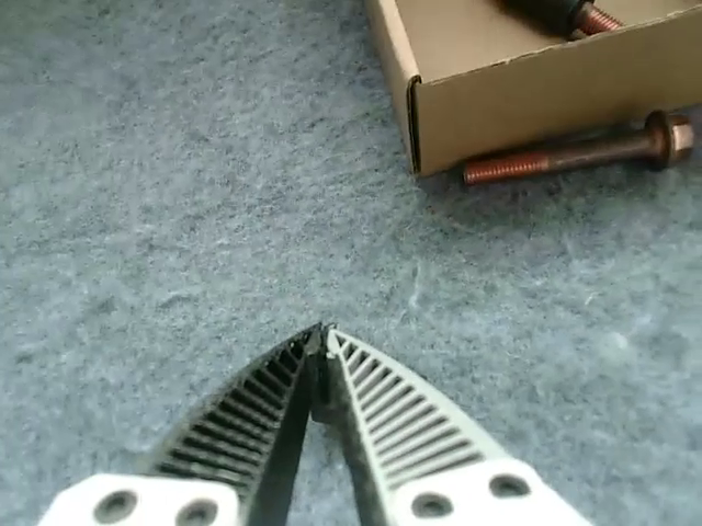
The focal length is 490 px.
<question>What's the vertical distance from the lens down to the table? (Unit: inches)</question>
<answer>Roughly 6.4 inches.</answer>
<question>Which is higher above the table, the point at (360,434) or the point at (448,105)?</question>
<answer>The point at (360,434).</answer>
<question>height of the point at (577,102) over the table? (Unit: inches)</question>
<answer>Roughly 0.8 inches.</answer>
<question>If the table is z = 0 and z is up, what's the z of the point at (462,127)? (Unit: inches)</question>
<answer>Roughly 1.0 inches.</answer>
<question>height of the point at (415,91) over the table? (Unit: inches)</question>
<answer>Roughly 1.8 inches.</answer>
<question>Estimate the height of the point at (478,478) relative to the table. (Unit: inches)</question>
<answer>Roughly 3.1 inches.</answer>
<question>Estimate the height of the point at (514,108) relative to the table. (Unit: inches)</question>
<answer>Roughly 1.1 inches.</answer>
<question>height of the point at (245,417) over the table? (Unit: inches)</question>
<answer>Roughly 2.7 inches.</answer>
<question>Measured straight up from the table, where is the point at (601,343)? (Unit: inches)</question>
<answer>Roughly 0.0 inches.</answer>
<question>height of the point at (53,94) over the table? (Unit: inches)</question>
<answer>Roughly 0.0 inches.</answer>
